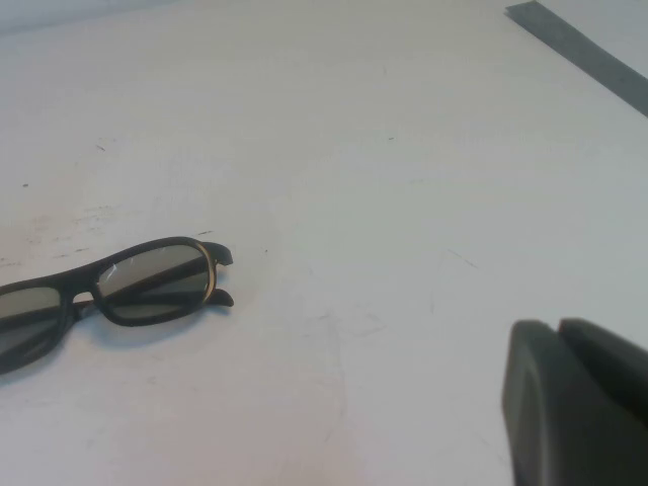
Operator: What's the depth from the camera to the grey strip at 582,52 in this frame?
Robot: About 506 millimeters.
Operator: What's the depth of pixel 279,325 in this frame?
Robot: About 329 millimeters.
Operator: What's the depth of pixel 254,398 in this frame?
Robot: About 297 millimeters.
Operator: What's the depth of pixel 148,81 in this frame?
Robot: About 571 millimeters.
